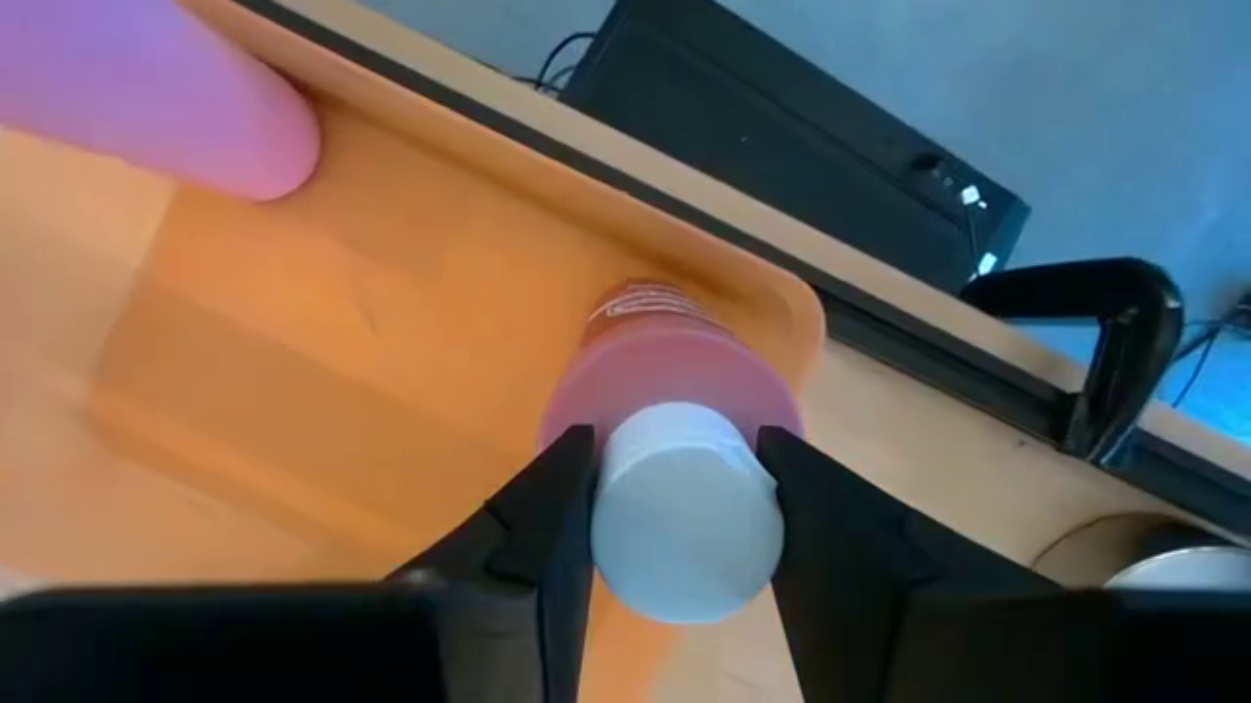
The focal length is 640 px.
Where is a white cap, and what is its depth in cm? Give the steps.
Position in the image: (689, 514)
Edges: (687, 403), (687, 621)
Apparent size = 621 − 403 = 218 px
Real size ≈ 3.2 cm
Distance from the camera = focal length × real size ÷ apparent size = 640 × 3.2 ÷ 218 = 9.4 cm
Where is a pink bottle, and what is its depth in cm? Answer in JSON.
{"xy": [128, 84], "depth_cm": 14.3}
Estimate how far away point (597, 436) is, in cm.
11.0
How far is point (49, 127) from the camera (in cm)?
14.0
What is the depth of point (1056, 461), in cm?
27.0
